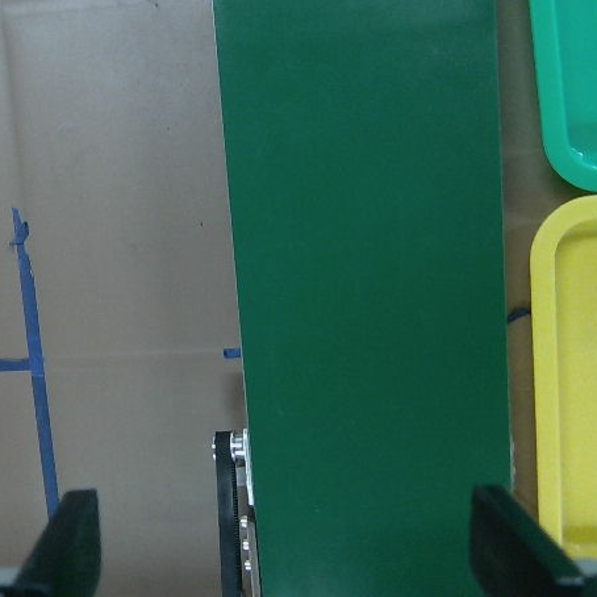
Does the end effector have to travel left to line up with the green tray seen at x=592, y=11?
no
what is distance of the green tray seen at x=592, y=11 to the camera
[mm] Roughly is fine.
375 mm
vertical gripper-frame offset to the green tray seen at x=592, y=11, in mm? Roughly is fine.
up by 205 mm
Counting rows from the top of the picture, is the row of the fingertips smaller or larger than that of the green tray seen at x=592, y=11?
larger
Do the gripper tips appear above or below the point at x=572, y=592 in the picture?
above
